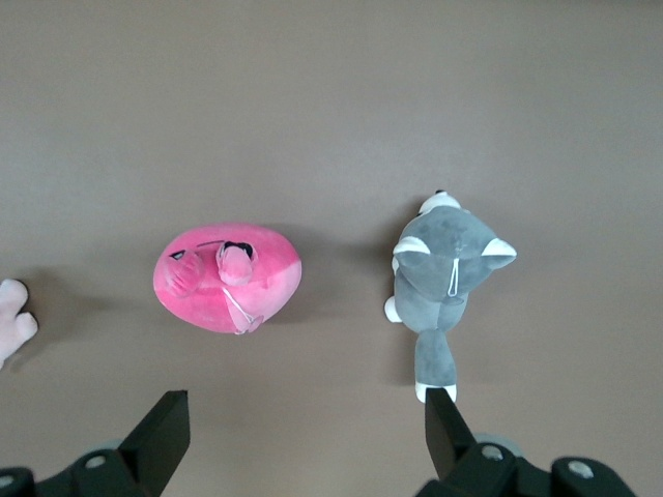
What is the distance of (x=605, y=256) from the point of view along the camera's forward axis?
602 mm

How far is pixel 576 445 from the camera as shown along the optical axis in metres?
0.637

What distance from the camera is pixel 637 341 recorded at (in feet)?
2.022

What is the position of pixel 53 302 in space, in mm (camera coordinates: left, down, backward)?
(436, 82, -617)

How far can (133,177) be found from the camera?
0.593 meters

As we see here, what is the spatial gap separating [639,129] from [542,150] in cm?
14.4

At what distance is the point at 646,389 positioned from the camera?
62.6 centimetres

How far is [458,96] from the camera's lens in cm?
57.6

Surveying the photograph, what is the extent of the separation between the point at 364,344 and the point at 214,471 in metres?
0.324

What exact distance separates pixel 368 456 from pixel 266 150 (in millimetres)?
506

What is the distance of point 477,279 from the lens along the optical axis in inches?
18.55

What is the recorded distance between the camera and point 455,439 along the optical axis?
11.4cm

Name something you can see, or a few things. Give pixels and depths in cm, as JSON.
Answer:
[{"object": "pink toy", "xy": [229, 278], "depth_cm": 42.3}]

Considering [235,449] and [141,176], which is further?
[235,449]

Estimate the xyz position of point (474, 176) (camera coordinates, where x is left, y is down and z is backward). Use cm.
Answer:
(-20.7, -10.9, -58.9)

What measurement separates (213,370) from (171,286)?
0.857 ft

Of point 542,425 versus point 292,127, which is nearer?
point 292,127

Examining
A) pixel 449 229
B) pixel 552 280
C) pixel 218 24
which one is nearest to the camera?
pixel 449 229
